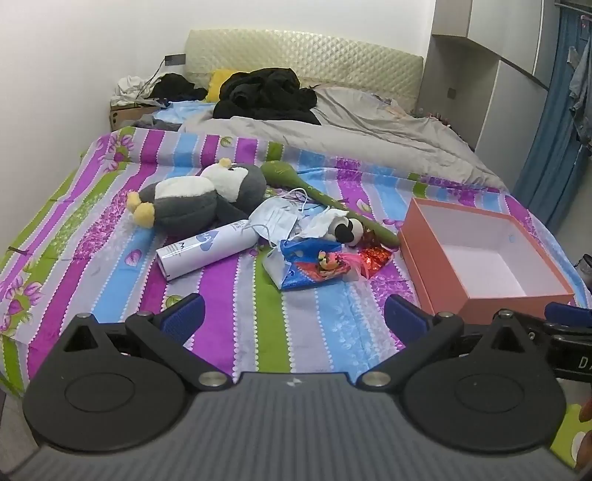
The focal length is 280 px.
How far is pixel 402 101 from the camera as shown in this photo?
6.261ft

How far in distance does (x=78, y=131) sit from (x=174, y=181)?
122.4 cm

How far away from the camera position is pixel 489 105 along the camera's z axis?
5.046ft

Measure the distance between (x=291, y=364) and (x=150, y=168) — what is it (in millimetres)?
732

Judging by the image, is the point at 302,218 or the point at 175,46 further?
the point at 175,46

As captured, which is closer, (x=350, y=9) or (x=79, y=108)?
(x=79, y=108)

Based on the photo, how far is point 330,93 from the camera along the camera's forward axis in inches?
47.36

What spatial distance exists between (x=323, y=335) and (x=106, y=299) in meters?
0.37

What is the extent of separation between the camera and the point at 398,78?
180.7cm

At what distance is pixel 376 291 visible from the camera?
0.49 m

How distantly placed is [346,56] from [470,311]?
1.97m

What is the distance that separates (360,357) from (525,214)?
885mm

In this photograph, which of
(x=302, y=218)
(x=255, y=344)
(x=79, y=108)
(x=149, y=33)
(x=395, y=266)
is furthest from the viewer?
(x=149, y=33)

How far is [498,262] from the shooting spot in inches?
23.31

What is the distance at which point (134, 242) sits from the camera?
20.37 inches

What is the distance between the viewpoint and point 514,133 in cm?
166.6

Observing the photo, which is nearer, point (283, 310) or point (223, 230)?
point (283, 310)

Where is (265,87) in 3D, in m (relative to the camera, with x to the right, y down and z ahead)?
(-0.129, -0.631, 1.091)

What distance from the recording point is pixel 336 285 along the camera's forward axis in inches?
19.20

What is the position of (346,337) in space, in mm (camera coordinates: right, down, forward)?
(81, 165, 408)

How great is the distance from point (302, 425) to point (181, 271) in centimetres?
45.7

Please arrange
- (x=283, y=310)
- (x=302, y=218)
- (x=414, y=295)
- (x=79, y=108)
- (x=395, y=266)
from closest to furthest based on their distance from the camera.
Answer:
(x=283, y=310) → (x=414, y=295) → (x=395, y=266) → (x=302, y=218) → (x=79, y=108)

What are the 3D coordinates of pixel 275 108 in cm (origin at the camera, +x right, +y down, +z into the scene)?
(-8.6, -52.4, 109.8)
